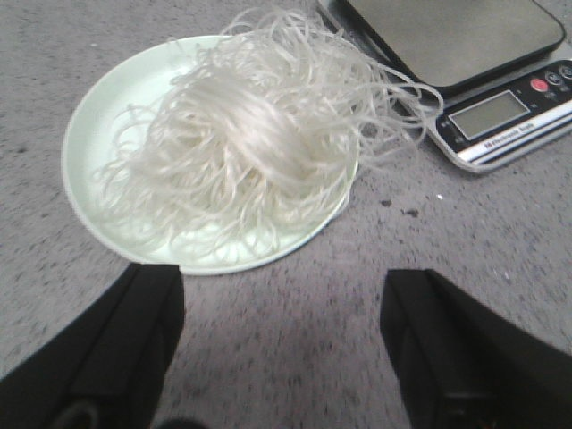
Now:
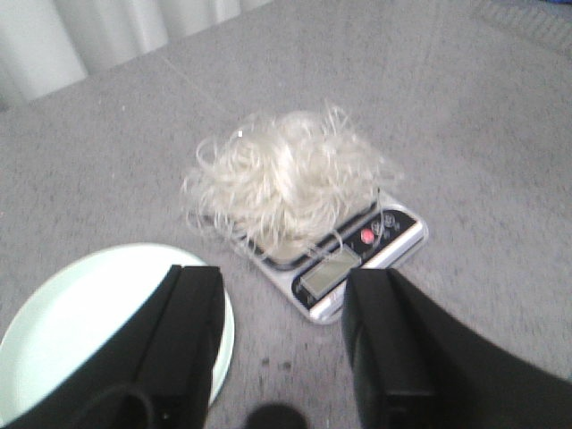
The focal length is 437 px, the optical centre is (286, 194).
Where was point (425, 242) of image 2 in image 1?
out of view
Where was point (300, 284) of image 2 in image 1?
[448, 121]
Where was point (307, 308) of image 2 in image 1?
[454, 150]
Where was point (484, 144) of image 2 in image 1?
out of view
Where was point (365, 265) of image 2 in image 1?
[533, 120]
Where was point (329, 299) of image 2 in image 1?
[483, 146]
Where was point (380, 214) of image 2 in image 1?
[557, 64]
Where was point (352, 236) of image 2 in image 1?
[518, 81]
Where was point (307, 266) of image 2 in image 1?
[458, 104]
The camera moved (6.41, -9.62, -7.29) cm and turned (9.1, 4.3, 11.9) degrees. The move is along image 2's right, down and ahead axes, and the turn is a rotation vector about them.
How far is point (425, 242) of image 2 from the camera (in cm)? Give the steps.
Same point in image 1: out of view, so can't triangulate
Depth ≈ 42.3 cm
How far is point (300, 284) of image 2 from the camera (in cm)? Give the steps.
Same point in image 1: (448, 121)
Lens distortion: small
With the camera's turn undone = (448, 121) rotated by (-9.1, -4.3, -11.9) degrees = (399, 164)
Disparity in y = 164 - 284 = -120 px
Pixels from centre = 164 - 194 = -30 px
Depth = (focal length × move down - pixels from centre × move ahead) / disparity = (437 × (-9.62) - (-30) × (-7.29)) / (-120) = (-4203.94 - 218.7) / (-120) = -4422.64 / (-120) = 36.9 cm
